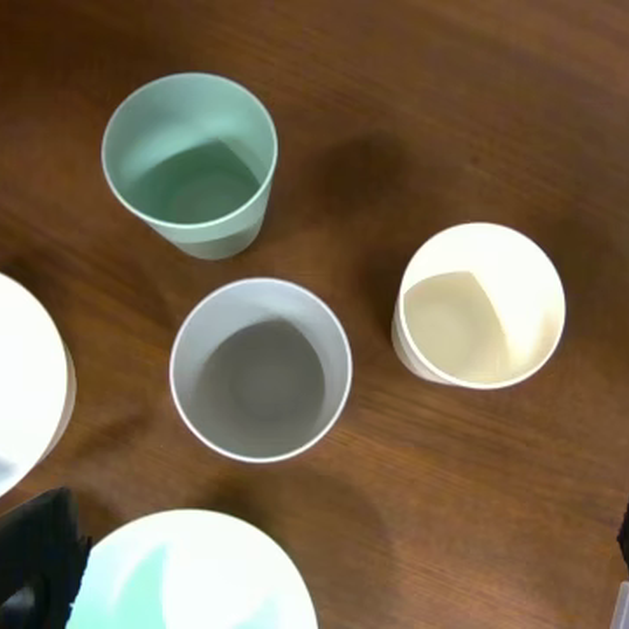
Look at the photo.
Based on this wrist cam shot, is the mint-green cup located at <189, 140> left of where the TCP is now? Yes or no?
Yes.

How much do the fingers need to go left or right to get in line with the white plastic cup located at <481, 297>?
7.0cm to the right.

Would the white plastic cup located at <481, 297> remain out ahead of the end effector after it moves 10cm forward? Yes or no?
Yes.

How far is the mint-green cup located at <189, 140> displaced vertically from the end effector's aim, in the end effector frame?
2.3cm up.

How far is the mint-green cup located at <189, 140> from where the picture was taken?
30.5cm.

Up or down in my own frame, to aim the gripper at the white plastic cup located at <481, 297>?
Down.

